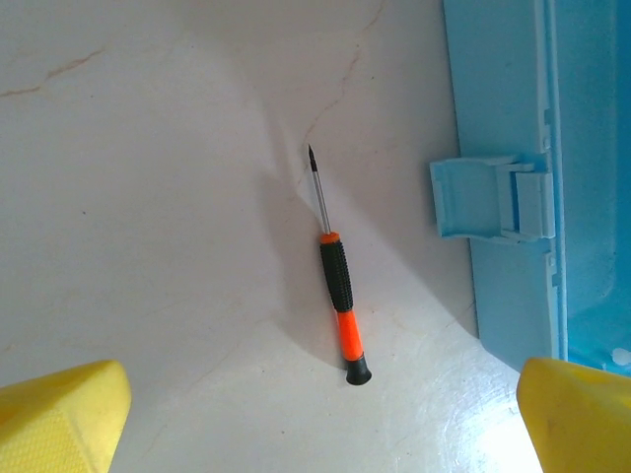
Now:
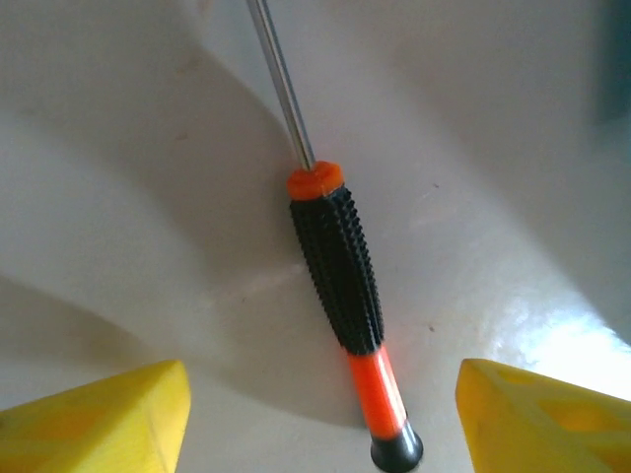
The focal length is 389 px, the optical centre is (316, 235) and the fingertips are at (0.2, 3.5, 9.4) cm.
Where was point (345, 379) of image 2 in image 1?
[334, 333]
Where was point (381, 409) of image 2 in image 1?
[351, 342]
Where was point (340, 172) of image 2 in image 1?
[338, 235]
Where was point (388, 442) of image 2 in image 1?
[354, 362]
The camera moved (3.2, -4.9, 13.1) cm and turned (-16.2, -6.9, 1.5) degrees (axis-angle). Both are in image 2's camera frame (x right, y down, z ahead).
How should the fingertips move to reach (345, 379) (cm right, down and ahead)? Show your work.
Same point in image 1: (334, 333)
Lens distortion: small
Without the rotation = (334, 333) rotated by (16.2, 6.9, -1.5) degrees = (382, 220)
Shift in y = 220 - 379 = -159 px
Pixels from centre = 220 - 235 = -15 px
Depth = (focal length * move down - pixels from centre * move ahead) / shift = (389 * (-4.9) - (-15) * 13.1) / (-159) = (-1906.1 - (-196.5)) / (-159) = -1709.6 / (-159) = 10.8 cm
Right of the camera = (x - centre x) * depth / focal length = (345 - 316) * 10.8 / 389 = 0.8 cm
Down from the camera = (y - centre y) * depth / focal length = (379 - 235) * 10.8 / 389 = 4.0 cm
From the fingertips = (right, down, depth) - fingertips = (0.8, 4.0, 10.8) - (0.2, 3.5, 9.4) = (0.6, 0.5, 1.4) cm
Between the fingers? maybe
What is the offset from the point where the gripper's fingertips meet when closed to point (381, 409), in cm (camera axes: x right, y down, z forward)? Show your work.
Same point in image 1: (351, 342)
Lens distortion: small
Without the rotation = (351, 342) rotated by (16.2, 6.9, -1.5) degrees = (398, 229)
Shift in y = 229 - 409 = -180 px
Pixels from centre = 229 - 235 = -6 px
Depth = (focal length * move down - pixels from centre * move ahead) / shift = (389 * (-4.9) - (-6) * 13.1) / (-180) = (-1906.1 - (-78.6)) / (-180) = -1827.5 / (-180) = 10.2 cm
Right of the camera = (x - centre x) * depth / focal length = (381 - 316) * 10.2 / 389 = 1.7 cm
Down from the camera = (y - centre y) * depth / focal length = (409 - 235) * 10.2 / 389 = 4.6 cm
From the fingertips = (right, down, depth) - fingertips = (1.7, 4.6, 10.2) - (0.2, 3.5, 9.4) = (1.5, 1.1, 0.8) cm
Between the fingers? maybe
